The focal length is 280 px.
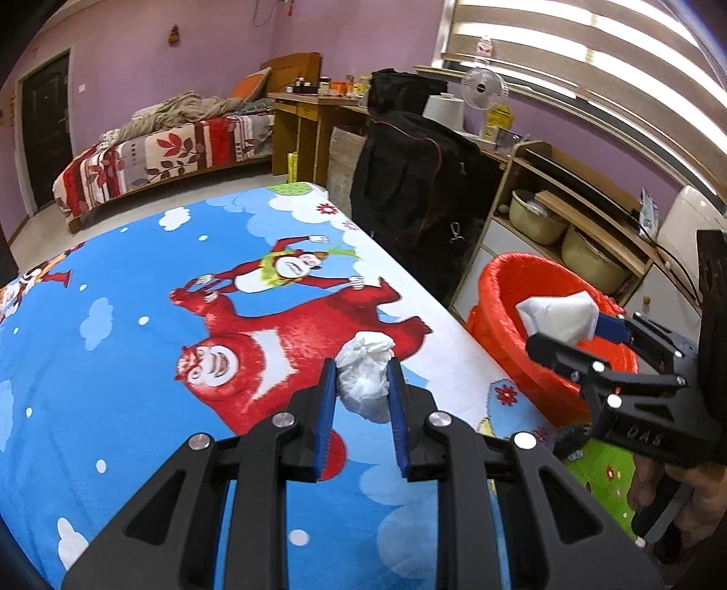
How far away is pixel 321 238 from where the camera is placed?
1.239 feet

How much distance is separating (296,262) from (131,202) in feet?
7.61

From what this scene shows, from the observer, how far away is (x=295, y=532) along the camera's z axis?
13.2cm

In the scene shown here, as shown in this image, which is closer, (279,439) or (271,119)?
(279,439)

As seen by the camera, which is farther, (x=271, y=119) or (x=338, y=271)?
(x=271, y=119)

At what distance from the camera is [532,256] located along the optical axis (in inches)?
14.39

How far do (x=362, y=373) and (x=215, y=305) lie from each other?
0.22 metres

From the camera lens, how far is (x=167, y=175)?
61.31 inches

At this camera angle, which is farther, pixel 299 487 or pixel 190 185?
pixel 190 185

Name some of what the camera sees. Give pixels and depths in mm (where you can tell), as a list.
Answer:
- crumpled white tissue wad [364,380]: 112 mm
- cartoon bedspread [113,341]

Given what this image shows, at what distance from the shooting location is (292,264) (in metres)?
0.33

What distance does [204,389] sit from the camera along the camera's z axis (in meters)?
0.20

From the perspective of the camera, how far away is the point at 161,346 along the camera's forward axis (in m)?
0.22

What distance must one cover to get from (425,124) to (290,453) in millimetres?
925

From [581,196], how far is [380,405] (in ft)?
2.55

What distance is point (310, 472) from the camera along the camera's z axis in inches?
2.42

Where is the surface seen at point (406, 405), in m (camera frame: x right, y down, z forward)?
(0.014, 0.034, 0.084)

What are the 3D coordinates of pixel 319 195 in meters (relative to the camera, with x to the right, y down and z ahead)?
(-0.078, -0.190, 0.487)
